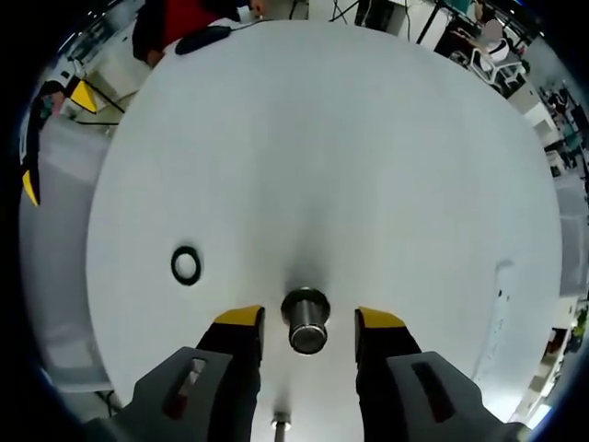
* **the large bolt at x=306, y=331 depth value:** 0.080 m
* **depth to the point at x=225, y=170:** 0.162 m
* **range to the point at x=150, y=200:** 0.157 m
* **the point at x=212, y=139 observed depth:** 0.167 m
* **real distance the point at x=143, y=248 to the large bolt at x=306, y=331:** 0.178 m
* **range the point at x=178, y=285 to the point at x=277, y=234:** 0.104 m
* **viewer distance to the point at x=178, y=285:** 0.144 m
